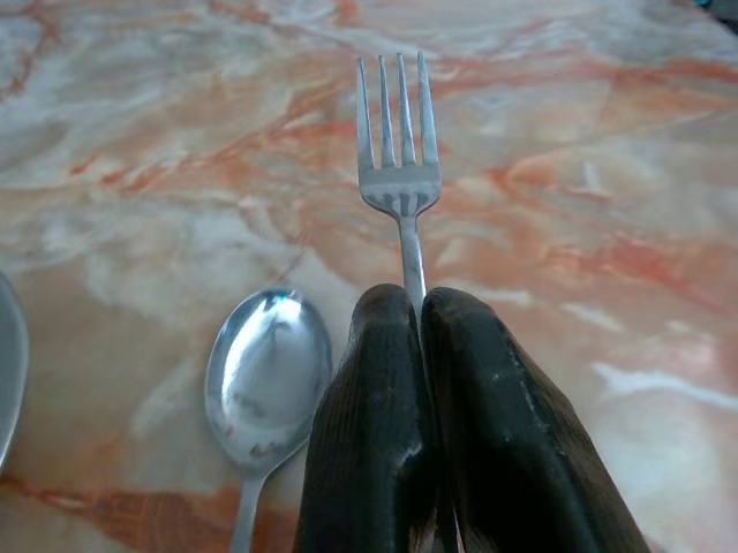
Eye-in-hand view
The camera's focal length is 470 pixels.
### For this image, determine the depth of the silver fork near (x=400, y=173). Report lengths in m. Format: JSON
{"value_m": 0.140}

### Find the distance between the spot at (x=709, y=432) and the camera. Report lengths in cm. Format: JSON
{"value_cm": 15.2}

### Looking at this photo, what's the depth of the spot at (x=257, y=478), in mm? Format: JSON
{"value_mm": 138}

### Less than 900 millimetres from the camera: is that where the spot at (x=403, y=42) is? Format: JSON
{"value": true}

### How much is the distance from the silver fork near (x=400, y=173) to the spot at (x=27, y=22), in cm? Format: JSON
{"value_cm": 49.1}

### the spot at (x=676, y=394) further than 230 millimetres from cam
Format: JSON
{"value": false}

